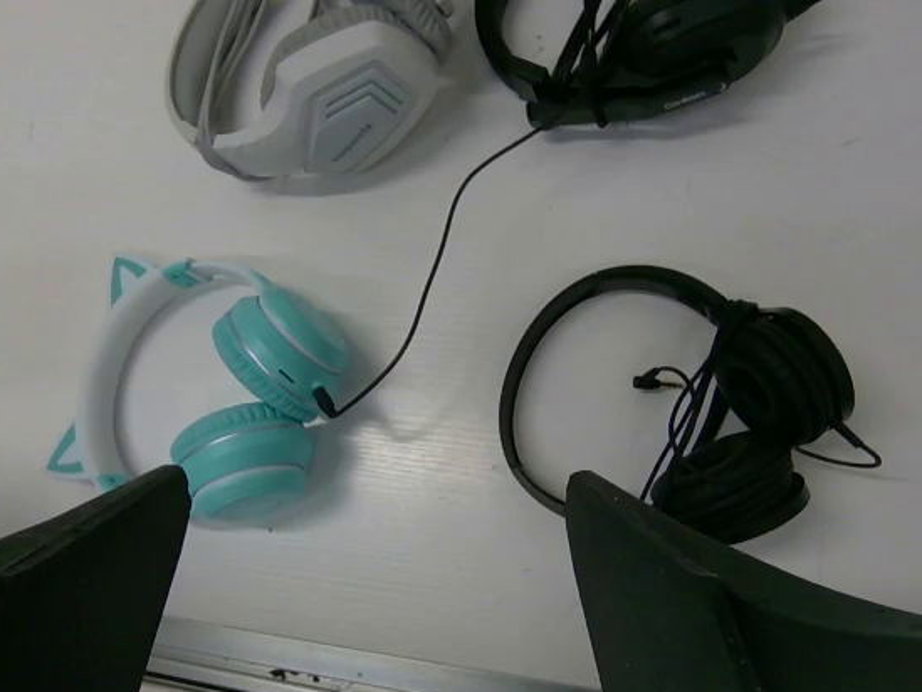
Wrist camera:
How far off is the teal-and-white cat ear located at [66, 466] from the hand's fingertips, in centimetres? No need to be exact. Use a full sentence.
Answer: The distance separating the teal-and-white cat ear located at [66, 466] from the fingertips is 42 centimetres.
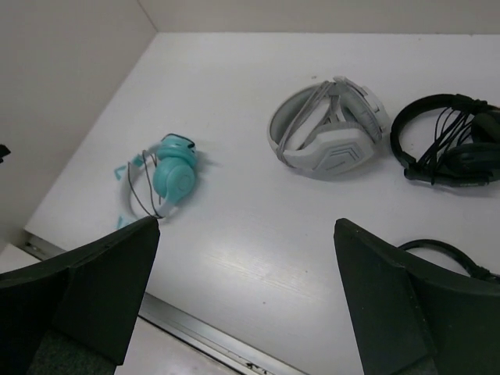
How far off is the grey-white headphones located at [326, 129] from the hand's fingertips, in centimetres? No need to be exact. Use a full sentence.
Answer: The distance separating the grey-white headphones located at [326, 129] from the fingertips is 39 centimetres.
